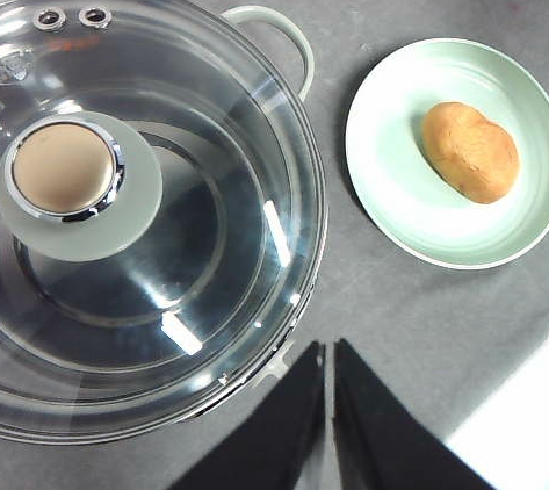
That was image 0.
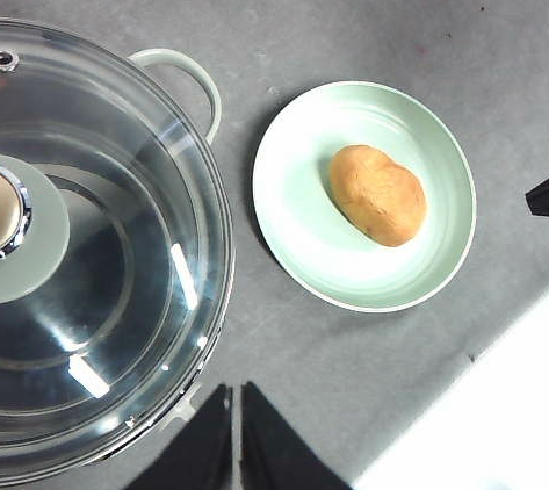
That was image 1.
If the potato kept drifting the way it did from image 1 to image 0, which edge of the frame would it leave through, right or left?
right
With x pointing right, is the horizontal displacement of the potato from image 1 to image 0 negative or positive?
positive
